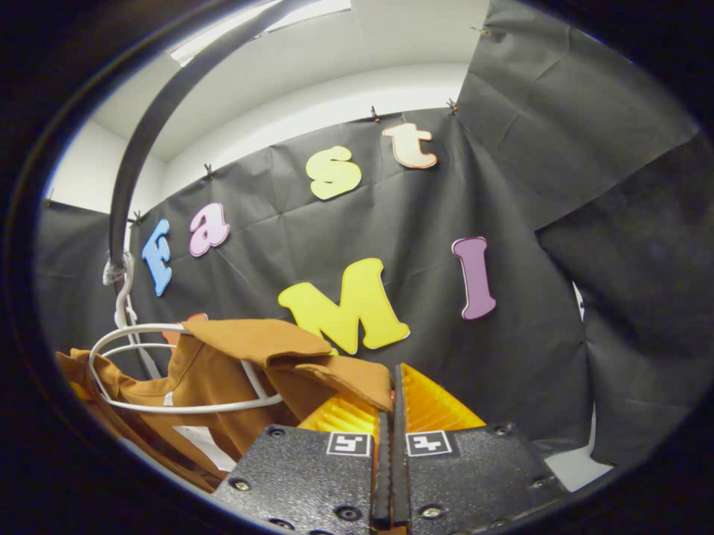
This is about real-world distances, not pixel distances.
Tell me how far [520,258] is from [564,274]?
198mm

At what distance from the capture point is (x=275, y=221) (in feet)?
2.76

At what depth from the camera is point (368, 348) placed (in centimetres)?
68.7

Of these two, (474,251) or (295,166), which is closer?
(474,251)

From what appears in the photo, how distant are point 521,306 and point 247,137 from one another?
6.269 ft

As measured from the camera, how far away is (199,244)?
829 millimetres

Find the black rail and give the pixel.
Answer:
[142,141]

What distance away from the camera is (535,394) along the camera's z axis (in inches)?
22.84

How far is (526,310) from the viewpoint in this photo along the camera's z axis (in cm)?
64.7

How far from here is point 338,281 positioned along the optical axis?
0.75 m

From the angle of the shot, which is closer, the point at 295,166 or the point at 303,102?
the point at 295,166

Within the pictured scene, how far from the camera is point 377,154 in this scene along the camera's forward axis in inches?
34.10

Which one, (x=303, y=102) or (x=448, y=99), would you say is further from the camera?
(x=303, y=102)

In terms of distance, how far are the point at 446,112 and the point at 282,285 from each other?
117.0 cm

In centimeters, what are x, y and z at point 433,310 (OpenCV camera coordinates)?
(23.1, 15.0, 68.3)

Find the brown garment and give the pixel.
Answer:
(261, 357)

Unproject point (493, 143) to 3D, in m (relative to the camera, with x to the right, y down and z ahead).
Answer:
(0.507, -0.562, 0.696)

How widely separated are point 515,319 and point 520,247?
0.29 metres

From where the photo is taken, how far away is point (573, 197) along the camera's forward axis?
44.0cm
